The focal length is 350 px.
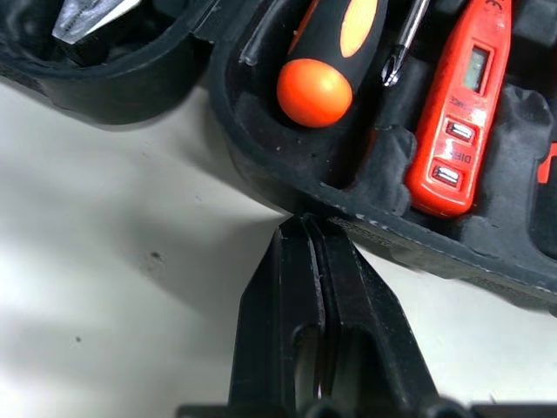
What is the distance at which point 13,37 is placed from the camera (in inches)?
3.57

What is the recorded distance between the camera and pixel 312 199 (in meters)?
0.075

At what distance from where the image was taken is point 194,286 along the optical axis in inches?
3.66

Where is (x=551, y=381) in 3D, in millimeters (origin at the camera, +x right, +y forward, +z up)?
(75, 93, -47)

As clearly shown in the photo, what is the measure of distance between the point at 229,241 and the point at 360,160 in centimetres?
4.2

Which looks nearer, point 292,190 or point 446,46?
point 292,190

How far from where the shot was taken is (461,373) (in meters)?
0.092

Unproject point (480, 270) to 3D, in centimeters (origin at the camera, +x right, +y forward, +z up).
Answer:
(4.4, 7.4, -1.3)

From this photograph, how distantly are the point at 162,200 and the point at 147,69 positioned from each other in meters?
0.035

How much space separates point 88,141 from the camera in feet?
0.337

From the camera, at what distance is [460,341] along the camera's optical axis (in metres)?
0.095

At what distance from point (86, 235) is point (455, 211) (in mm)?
99

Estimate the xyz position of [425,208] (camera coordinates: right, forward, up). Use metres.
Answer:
(0.038, 0.089, 0.001)

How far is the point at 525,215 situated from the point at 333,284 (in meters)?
0.059

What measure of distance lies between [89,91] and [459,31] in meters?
0.107

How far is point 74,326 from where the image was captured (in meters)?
0.089

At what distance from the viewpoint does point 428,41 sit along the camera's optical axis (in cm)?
11.1

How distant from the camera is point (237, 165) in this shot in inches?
3.67

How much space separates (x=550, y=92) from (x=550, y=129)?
0.061 ft

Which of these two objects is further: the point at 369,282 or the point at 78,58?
the point at 78,58
